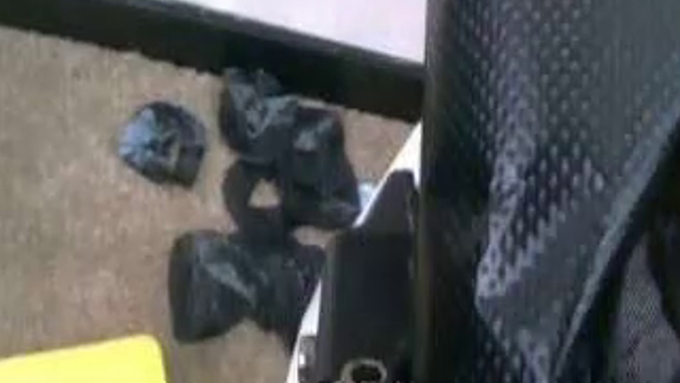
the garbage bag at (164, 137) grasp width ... 6 centimetres
